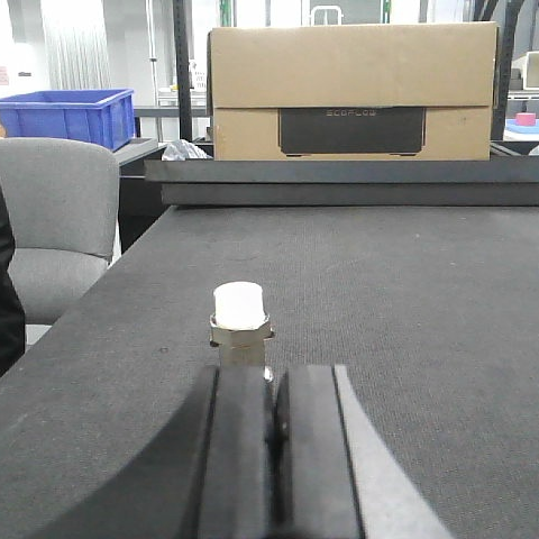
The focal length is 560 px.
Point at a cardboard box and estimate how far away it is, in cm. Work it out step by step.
Position in the image: (353, 90)
Endpoints: (211, 90), (492, 90)
Span in pixels = 492 − 211 = 281 px
Real span ≈ 46.4 cm
Depth = focal length × real span / span in pixels = 560 × 46.4 / 281 = 92.5 cm
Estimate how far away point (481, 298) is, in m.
0.587
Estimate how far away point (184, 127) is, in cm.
215.3
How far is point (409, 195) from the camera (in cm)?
95.4
